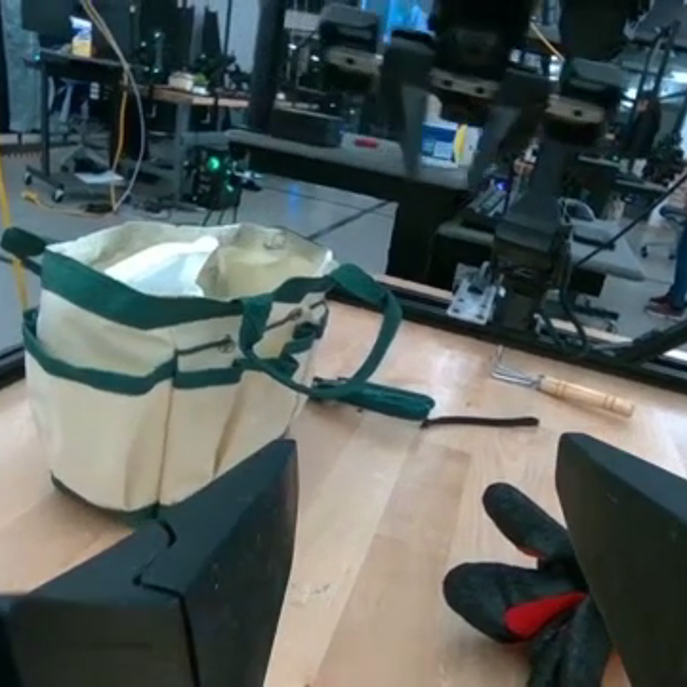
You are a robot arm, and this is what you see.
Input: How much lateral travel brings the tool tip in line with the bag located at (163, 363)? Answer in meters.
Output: left by 0.112
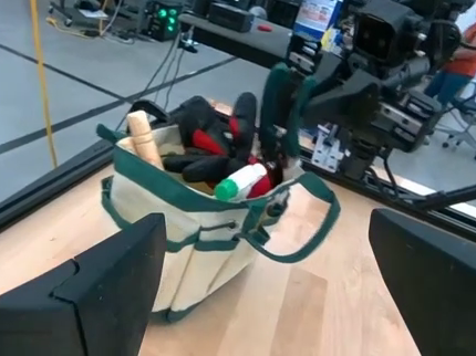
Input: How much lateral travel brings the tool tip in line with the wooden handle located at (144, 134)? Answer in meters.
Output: left by 0.084
